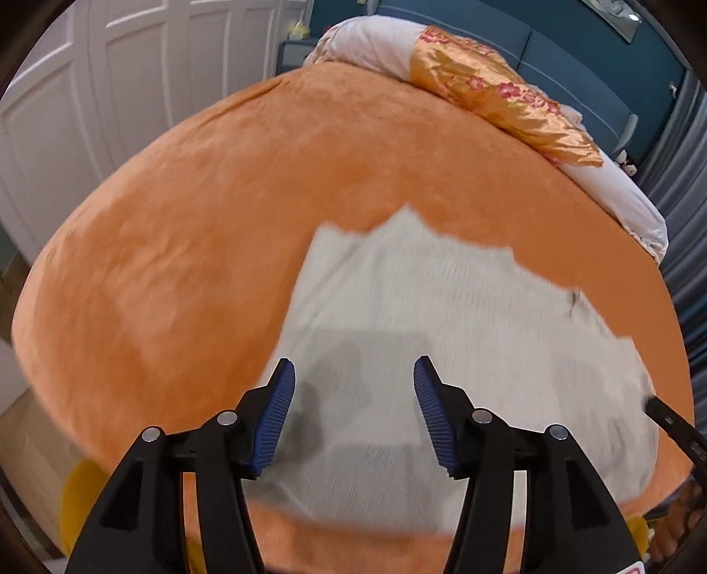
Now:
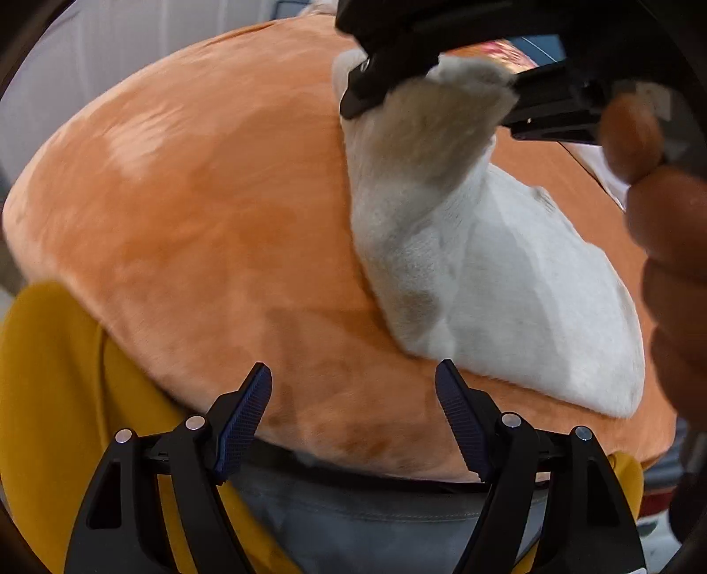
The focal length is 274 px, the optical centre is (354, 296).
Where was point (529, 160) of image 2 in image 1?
[562, 240]
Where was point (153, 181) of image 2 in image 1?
[187, 383]
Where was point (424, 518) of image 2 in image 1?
out of view
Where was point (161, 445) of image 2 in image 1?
on the gripper
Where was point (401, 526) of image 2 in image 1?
out of view
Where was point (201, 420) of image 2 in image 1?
on the gripper
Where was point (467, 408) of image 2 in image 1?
on the gripper
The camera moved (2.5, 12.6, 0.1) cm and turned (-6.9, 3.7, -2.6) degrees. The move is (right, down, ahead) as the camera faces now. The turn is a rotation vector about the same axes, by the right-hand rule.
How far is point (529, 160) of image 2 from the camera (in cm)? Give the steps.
Same point in image 1: (562, 240)
Lens distortion: too large to triangulate
Estimated depth: about 39.3 cm
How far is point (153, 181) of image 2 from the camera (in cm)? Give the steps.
Same point in image 1: (187, 383)
Lens distortion: too large to triangulate
Estimated depth: about 15.6 cm
